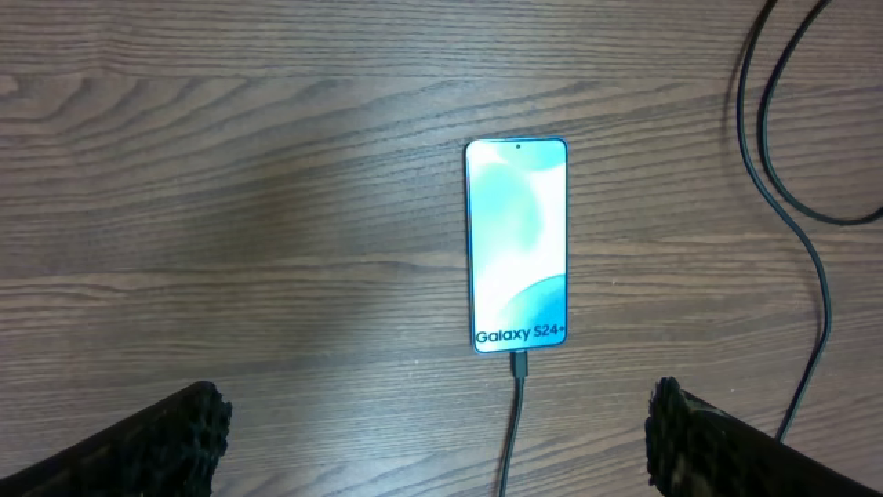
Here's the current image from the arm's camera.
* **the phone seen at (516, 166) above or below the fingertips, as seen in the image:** above
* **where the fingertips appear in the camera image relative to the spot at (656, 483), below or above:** above
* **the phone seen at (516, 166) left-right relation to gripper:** right
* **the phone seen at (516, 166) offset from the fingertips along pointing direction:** 0.242 m
